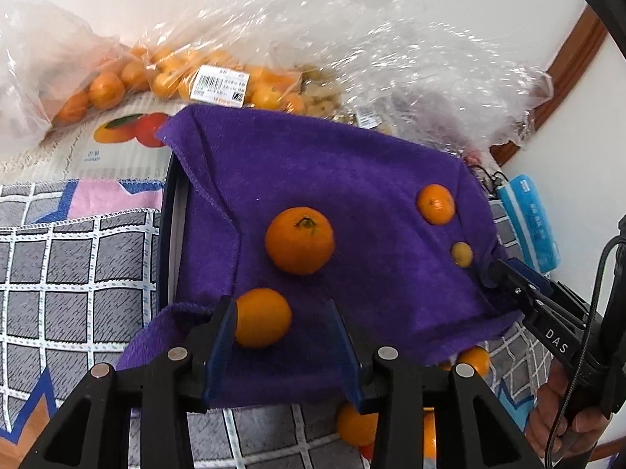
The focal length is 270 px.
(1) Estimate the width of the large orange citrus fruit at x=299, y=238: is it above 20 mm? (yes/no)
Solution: yes
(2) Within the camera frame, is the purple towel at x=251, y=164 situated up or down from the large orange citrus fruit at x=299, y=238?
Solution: up
